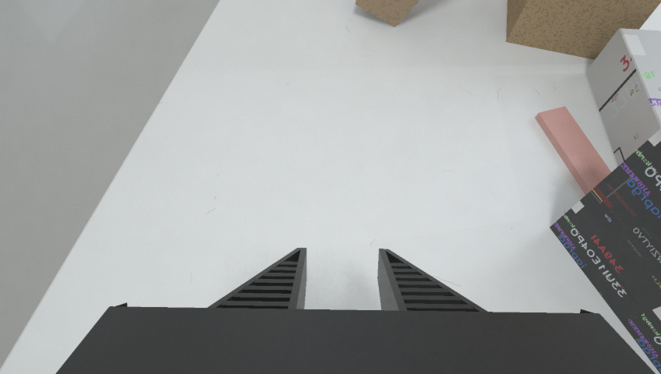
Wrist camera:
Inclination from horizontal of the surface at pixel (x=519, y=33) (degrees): 90
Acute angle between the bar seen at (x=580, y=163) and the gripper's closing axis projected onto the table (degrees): 71
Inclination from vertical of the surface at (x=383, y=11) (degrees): 0
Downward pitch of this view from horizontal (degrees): 60
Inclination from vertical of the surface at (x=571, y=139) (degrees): 90
